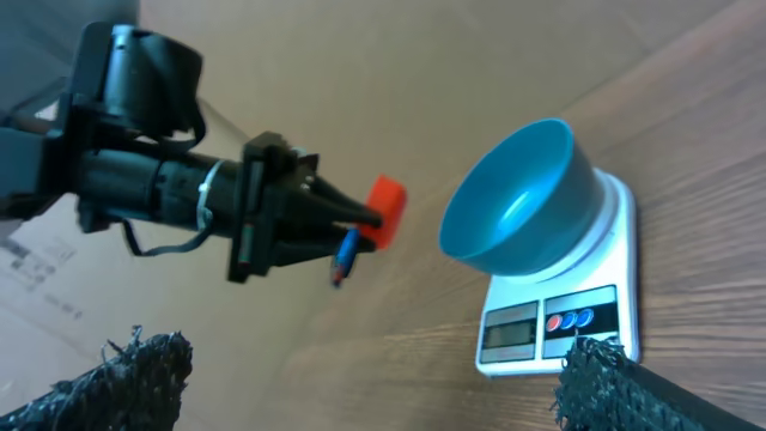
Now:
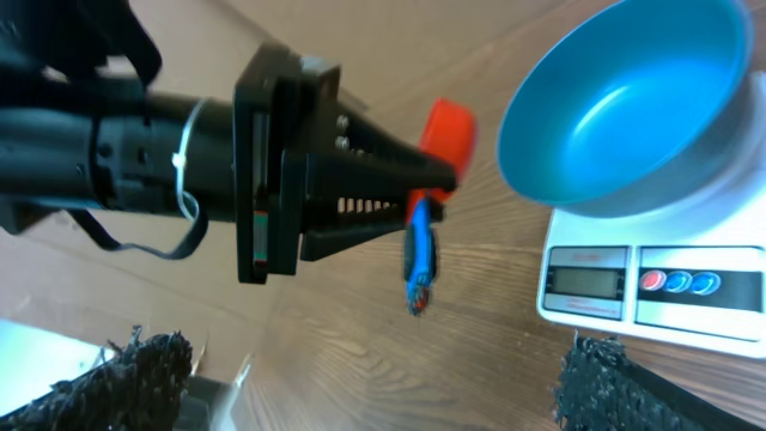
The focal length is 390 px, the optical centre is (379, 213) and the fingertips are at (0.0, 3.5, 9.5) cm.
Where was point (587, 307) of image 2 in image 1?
[511, 354]
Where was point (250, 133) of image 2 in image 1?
[248, 175]
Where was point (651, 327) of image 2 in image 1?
[553, 359]
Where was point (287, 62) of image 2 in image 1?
[279, 141]
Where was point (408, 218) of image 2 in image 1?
[346, 238]
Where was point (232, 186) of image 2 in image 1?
[233, 207]
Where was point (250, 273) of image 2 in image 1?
[236, 272]
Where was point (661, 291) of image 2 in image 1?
[559, 330]
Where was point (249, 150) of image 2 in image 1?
[246, 185]
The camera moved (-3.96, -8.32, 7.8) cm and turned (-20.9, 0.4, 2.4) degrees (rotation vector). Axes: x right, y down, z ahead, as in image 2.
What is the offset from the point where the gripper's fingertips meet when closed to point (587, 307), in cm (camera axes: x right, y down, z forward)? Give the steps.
Match in image 1: (511, 354)
Lens distortion: small
Without the rotation = (511, 354) rotated by (20.9, -0.4, -2.4) degrees = (503, 201)
Parallax in y = 201 - 307 = -106 px
Pixels from centre = 201 - 213 = -12 px
Depth = (focal length * move down - pixels from centre * move ahead) / parallax = (390 * (-8.32) - (-12) * 7.8) / (-106) = (-3244.8 - (-93.6)) / (-106) = -3151.2 / (-106) = 29.7 cm
Right of the camera = (x - centre x) * depth / focal length = (587 - 379) * 29.7 / 390 = 15.8 cm
Down from the camera = (y - centre y) * depth / focal length = (307 - 213) * 29.7 / 390 = 7.2 cm
From the fingertips = (right, down, depth) - fingertips = (15.8, 7.2, 29.7) - (0.0, 3.5, 9.5) = (15.8, 3.7, 20.2) cm
Is that point where the fingertips would close? no
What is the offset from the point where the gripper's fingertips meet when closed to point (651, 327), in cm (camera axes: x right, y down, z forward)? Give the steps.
Match in image 1: (553, 359)
Lens distortion: small
Without the rotation = (553, 359) rotated by (20.9, -0.4, -2.4) degrees = (542, 204)
Parallax in y = 204 - 327 = -123 px
Pixels from centre = 204 - 213 = -9 px
Depth = (focal length * move down - pixels from centre * move ahead) / parallax = (390 * (-8.32) - (-9) * 7.8) / (-123) = (-3244.8 - (-70.2)) / (-123) = -3174.6 / (-123) = 25.8 cm
Right of the camera: about 18.2 cm
Down from the camera: about 7.6 cm
From the fingertips = (right, down, depth) - fingertips = (18.2, 7.6, 25.8) - (0.0, 3.5, 9.5) = (18.2, 4.1, 16.3) cm
Is that point where the fingertips would close? no
